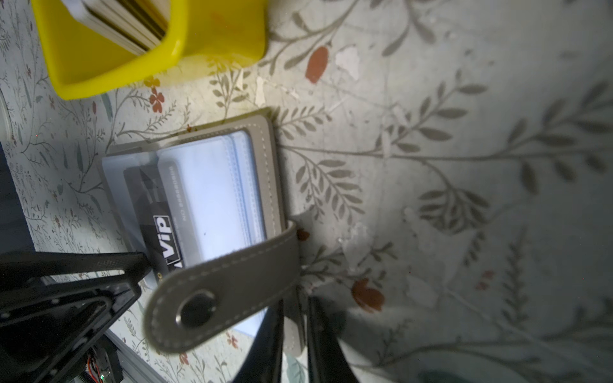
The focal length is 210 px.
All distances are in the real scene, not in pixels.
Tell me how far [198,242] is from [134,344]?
0.740 ft

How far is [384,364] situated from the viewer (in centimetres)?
8.3

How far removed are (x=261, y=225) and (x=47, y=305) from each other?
0.116 metres

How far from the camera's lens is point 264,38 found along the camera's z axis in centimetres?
8.1

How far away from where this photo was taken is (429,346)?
0.073 meters

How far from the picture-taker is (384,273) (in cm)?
7.6

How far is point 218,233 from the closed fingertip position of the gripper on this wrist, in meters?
0.048

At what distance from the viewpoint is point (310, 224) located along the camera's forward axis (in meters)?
0.088

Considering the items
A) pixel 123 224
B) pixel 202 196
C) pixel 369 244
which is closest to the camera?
pixel 369 244

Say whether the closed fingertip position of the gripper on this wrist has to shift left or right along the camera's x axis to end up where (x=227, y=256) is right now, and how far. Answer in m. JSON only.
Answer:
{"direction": "left", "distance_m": 0.018}

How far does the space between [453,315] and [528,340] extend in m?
0.017

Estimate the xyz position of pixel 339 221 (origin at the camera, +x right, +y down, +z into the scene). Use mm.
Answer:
(16, 12, 81)

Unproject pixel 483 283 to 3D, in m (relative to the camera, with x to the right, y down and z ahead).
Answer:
(0.054, 0.026, 0.061)

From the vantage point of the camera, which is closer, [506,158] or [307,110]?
[506,158]

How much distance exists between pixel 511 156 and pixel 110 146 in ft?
0.761

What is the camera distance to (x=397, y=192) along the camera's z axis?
6.8cm

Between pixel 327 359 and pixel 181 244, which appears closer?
pixel 327 359

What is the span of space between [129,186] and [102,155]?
7.7cm

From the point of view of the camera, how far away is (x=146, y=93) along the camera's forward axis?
12.9cm

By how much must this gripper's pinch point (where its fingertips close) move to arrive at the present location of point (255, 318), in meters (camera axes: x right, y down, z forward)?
(-0.019, 0.012, 0.014)

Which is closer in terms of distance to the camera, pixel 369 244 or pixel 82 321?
pixel 369 244

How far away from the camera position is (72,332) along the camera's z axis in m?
0.117

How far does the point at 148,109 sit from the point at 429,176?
15.1 centimetres

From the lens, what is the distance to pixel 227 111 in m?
0.098

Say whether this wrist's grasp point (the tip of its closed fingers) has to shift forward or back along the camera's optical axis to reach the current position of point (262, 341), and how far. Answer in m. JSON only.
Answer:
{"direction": "back", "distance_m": 0.027}

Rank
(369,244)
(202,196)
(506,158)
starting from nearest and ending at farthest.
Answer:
1. (506,158)
2. (369,244)
3. (202,196)

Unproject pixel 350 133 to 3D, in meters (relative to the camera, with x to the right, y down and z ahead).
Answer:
(0.018, -0.017, 0.072)
